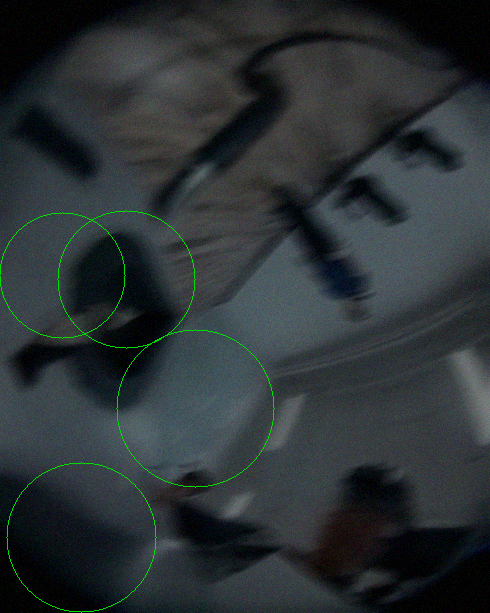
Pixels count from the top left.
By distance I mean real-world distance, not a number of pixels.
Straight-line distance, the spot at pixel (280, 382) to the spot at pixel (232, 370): 1.65 meters.
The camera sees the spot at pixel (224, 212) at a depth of 1.00 meters.
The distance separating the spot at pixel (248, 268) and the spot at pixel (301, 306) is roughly 1.50 meters.
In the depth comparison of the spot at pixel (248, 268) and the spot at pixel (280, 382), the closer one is the spot at pixel (248, 268).
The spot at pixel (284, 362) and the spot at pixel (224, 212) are 4.21 meters apart.
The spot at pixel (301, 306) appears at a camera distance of 3.13 meters.
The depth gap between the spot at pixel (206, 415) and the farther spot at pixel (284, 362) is 1.54 meters.
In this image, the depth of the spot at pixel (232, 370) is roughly 3.55 meters.
